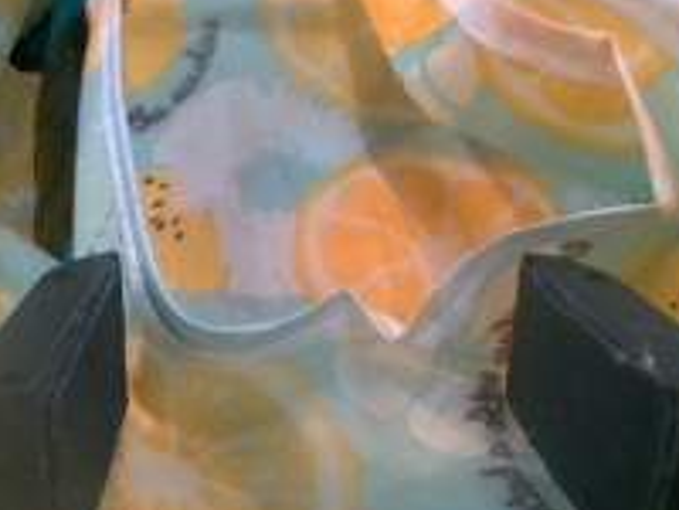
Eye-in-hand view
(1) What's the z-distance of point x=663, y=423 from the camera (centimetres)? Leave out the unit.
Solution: 8.1
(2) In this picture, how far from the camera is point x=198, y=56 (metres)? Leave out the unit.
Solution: 0.181
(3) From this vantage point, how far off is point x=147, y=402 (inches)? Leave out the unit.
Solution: 5.5
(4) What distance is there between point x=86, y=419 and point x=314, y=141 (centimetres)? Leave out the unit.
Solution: 10.9
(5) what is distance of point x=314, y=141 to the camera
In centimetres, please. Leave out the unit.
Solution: 17.9
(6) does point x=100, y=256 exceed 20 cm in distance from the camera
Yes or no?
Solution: No
